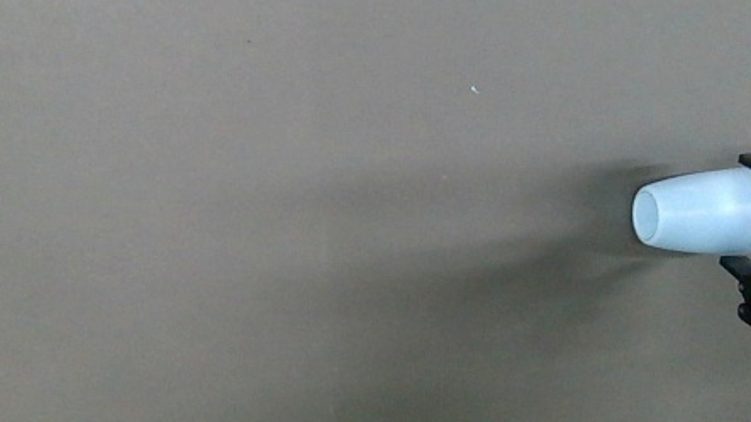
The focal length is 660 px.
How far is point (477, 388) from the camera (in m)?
0.644
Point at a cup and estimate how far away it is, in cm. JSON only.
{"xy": [699, 212], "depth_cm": 49.6}
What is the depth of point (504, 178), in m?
0.579
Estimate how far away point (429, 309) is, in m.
0.612
